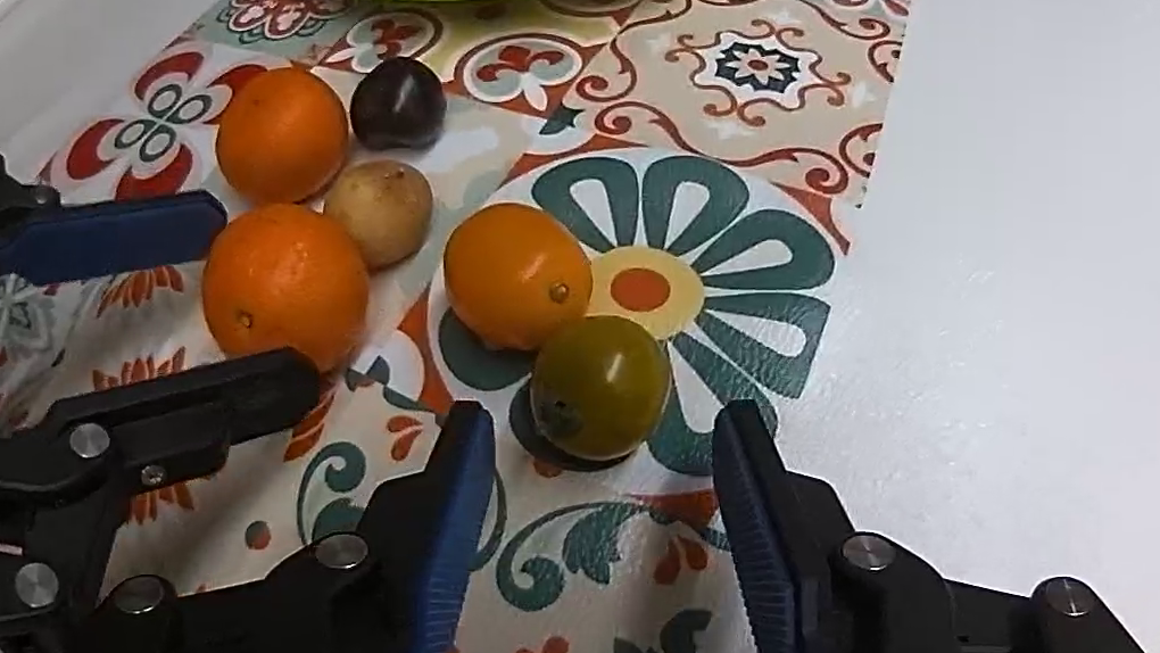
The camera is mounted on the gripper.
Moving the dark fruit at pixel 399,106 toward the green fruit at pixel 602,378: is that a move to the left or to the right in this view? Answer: right
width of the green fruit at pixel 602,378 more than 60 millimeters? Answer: nope
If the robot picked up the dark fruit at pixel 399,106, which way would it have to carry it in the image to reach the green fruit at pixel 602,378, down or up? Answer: down
